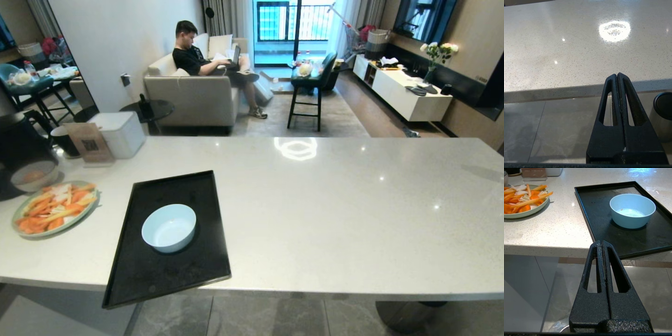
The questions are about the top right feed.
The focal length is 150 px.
(1) In this picture, how far from the camera is the dark-lidded metal cylinder at pixel (670, 114)? [m] Leave out the unit.
Solution: 0.797
(2) Can you tell how far the spot at (658, 107) is from the camera? [m] Leave out the unit.
Solution: 0.842
(3) please estimate depth for the spot at (591, 41)
[m] Leave out the unit.
Solution: 0.464
